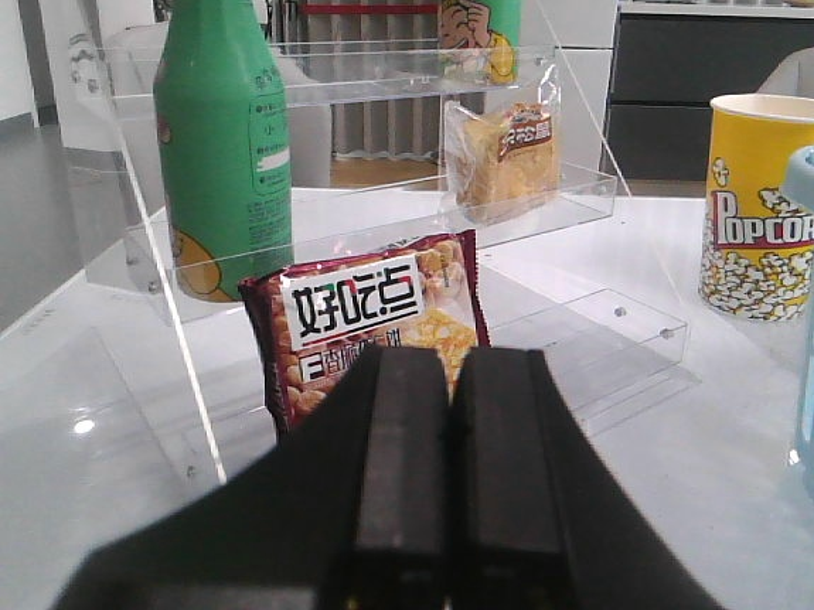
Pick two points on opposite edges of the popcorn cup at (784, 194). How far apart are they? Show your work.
True size ≈ 19.4 cm
Edges: (776, 320), (792, 97)
Apparent size = sqrt((792 - 776)^2 + (320 - 97)^2) = 224 px
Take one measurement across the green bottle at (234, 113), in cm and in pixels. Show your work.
True size ≈ 6.3 cm
Edges: (156, 120), (286, 109)
Apparent size = sqrt((286 - 156)^2 + (120 - 109)^2) = 130 px
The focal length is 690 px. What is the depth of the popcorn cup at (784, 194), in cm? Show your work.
Depth = focal length * true size / apparent size = 690 * 19.4 / 224 = 59.8 cm
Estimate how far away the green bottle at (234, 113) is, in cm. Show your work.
Depth = focal length * true size / apparent size = 690 * 6.3 / 130 = 33.4 cm
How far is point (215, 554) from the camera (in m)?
0.064
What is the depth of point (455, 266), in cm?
40.5
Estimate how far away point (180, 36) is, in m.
0.338
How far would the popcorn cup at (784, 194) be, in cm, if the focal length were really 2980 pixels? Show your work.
Depth = focal length * true size / apparent size = 2980 * 19.4 / 224 = 258.1 cm
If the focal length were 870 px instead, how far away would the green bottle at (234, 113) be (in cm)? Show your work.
Depth = focal length * true size / apparent size = 870 * 6.3 / 130 = 42.2 cm
